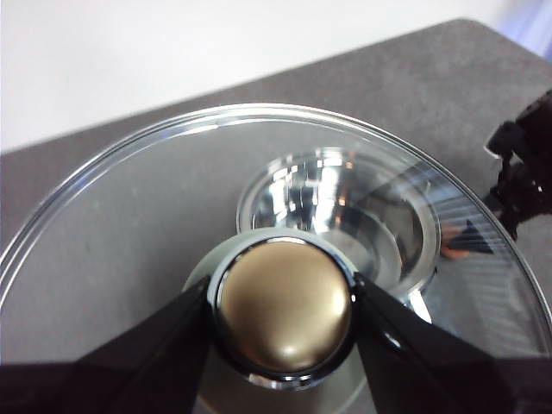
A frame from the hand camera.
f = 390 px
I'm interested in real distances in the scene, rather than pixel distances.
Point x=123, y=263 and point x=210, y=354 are 0.49m apart.
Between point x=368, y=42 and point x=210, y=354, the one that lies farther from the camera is point x=368, y=42.
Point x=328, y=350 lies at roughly 0.10m from the camera.
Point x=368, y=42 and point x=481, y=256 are 0.88m apart.
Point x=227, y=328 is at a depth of 0.10m.
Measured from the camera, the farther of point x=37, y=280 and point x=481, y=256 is point x=37, y=280.
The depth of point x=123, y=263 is 0.56m.
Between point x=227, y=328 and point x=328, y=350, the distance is 0.03m.
